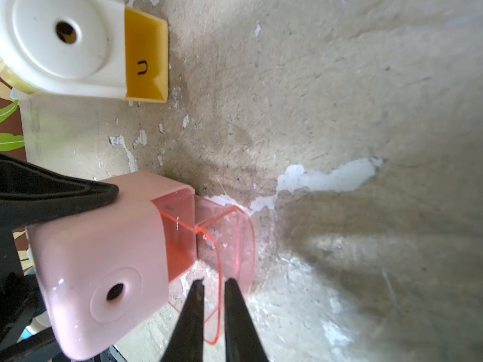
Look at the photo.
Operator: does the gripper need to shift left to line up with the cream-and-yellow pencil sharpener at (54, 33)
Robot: yes
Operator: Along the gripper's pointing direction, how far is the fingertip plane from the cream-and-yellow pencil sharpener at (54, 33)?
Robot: 4 centimeters
